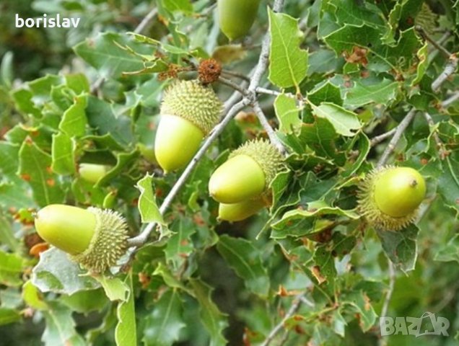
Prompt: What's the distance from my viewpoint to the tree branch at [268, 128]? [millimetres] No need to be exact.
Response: 406

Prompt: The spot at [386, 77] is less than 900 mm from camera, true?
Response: Yep.

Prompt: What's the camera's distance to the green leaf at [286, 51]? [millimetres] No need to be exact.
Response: 401

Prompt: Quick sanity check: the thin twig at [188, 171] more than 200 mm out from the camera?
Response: Yep.

